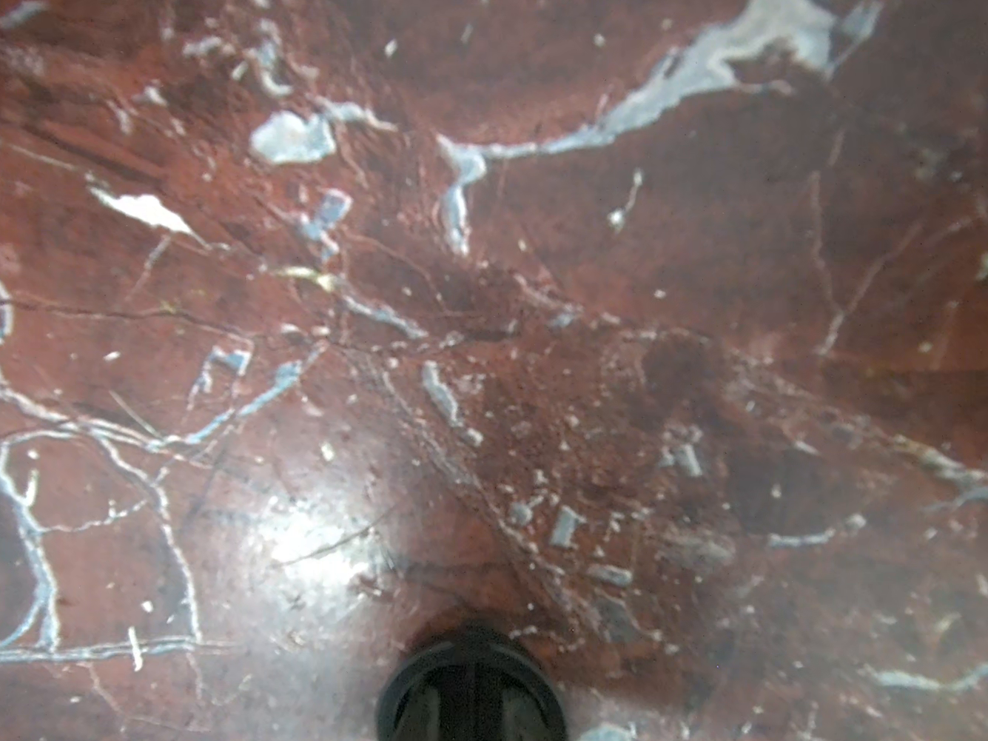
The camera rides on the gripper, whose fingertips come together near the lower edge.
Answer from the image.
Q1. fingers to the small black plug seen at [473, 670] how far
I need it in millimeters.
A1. around 8 millimeters

